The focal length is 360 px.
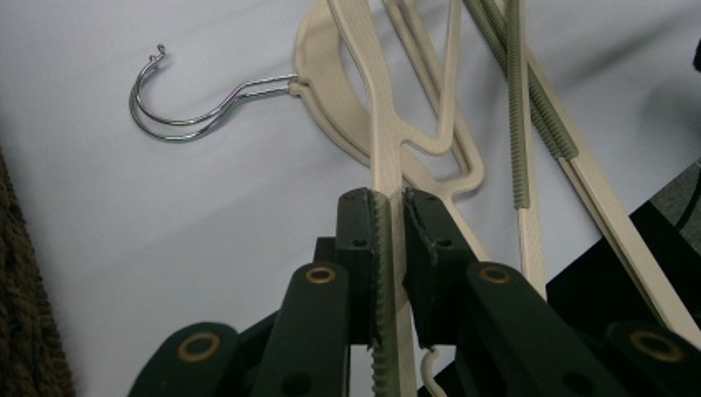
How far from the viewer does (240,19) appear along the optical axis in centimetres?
19.9

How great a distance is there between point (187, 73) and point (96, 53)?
47 mm

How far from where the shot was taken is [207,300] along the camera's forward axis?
0.145m

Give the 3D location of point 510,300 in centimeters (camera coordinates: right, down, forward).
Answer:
(2.8, 1.8, 6.4)

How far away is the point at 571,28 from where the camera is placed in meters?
0.223

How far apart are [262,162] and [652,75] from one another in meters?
0.236

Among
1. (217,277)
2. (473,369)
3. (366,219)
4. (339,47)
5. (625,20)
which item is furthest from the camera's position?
(625,20)

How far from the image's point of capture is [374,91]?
0.103m

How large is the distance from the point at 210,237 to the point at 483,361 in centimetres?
12.3

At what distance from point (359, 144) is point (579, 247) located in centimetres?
11.6

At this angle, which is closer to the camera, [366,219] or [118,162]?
[366,219]

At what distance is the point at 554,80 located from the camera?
20.6cm

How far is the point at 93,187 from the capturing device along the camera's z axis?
15.6 cm

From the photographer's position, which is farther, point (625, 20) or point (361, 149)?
point (625, 20)

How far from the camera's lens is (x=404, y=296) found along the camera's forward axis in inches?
3.55

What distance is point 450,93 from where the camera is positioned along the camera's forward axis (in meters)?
0.179

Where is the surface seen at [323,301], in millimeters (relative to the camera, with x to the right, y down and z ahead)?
(-5, 18, 64)
